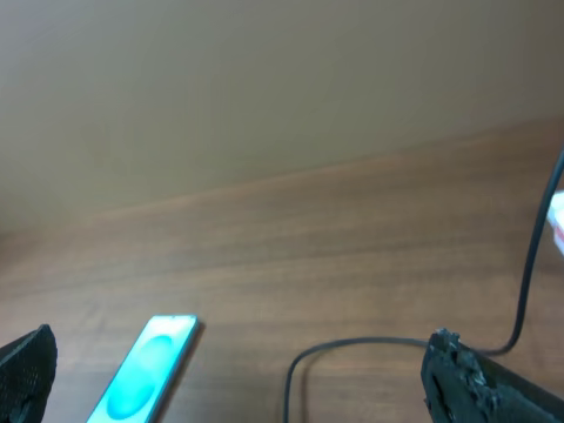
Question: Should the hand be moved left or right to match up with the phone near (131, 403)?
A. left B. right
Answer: A. left

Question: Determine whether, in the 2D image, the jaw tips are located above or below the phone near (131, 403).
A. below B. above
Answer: B. above

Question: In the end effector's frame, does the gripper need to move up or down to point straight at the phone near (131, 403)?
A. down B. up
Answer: A. down

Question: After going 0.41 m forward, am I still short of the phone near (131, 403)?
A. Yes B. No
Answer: B. No

